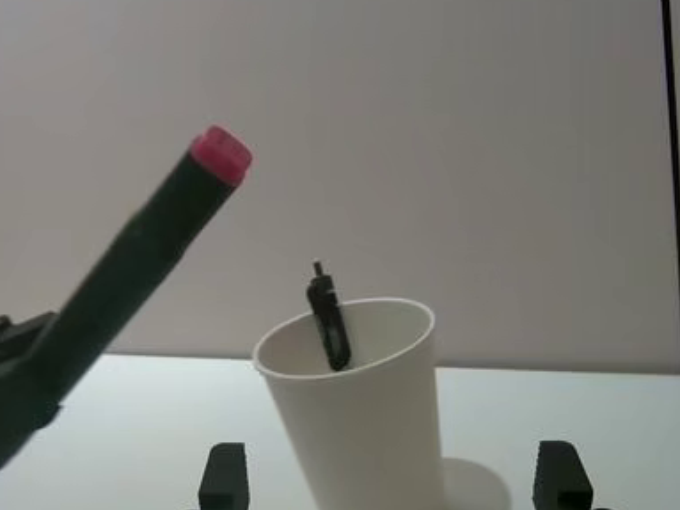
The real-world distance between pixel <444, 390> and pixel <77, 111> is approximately 39.3 cm.
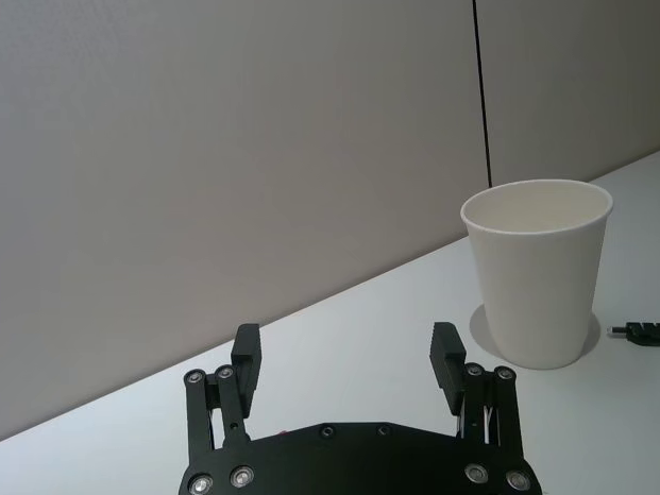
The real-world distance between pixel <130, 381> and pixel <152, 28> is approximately 30.5 cm.
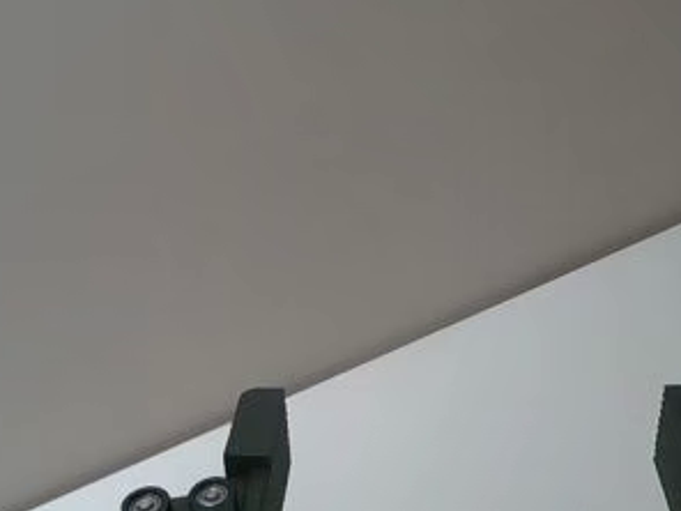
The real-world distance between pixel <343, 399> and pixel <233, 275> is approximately 7.5 cm.
